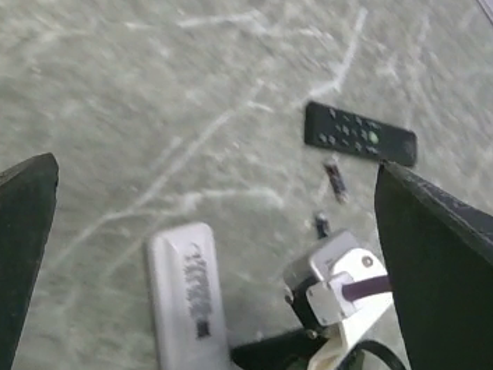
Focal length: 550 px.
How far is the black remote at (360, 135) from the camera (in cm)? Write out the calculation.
True span ≈ 3.7 cm
Edges: (355, 155), (365, 117)
Span in the image = √((365 − 355)² + (155 − 117)²) = 39 px
Depth = focal length × true span ÷ span in the image = 550 × 3.7 ÷ 39 = 52.2 cm
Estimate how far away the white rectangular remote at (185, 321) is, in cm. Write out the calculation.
True span ≈ 4.8 cm
Edges: (156, 325), (224, 316)
Span in the image = √((224 − 156)² + (325 − 316)²) = 69 px
Depth = focal length × true span ÷ span in the image = 550 × 4.8 ÷ 69 = 38.3 cm
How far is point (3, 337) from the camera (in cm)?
11.6
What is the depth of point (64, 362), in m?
0.331
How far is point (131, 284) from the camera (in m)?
0.364
